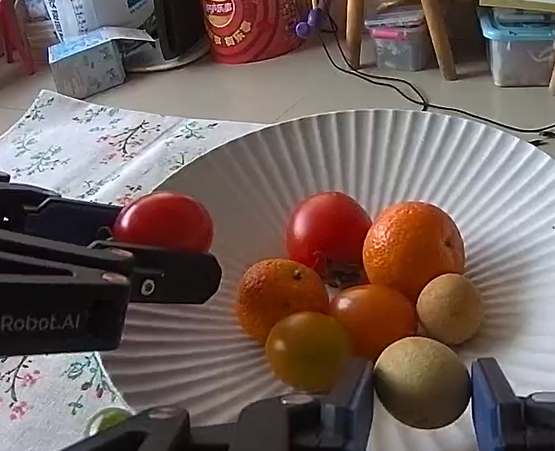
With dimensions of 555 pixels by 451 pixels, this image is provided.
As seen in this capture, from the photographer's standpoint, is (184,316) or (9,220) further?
(184,316)

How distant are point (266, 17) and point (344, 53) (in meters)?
0.227

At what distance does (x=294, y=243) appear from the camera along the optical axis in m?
0.260

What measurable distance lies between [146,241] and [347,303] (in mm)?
76

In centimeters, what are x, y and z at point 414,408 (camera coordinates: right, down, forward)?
(3.0, 4.1, 13.0)

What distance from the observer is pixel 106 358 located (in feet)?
0.678

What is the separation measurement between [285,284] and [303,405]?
0.412 feet

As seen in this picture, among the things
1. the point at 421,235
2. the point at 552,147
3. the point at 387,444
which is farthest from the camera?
the point at 552,147

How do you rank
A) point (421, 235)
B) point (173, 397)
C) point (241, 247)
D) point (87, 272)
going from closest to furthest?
point (87, 272), point (173, 397), point (421, 235), point (241, 247)

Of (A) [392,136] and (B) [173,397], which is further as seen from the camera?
(A) [392,136]

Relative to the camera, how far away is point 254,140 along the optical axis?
12.25 inches

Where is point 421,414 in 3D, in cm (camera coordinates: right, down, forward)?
(3.1, 4.3, 12.9)

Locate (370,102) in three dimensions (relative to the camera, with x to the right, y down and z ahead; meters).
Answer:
(0.177, -0.239, 1.152)

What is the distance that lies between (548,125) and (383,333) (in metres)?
0.900

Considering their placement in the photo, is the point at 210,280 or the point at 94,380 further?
the point at 94,380

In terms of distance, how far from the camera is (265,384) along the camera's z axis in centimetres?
21.9

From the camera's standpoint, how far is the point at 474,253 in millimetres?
250

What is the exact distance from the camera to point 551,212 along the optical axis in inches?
9.32

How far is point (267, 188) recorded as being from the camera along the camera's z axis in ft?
0.982

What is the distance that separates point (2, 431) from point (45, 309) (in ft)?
0.514

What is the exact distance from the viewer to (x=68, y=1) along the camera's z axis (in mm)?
1528

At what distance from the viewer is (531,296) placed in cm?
21.5

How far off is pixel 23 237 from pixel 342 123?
197 mm
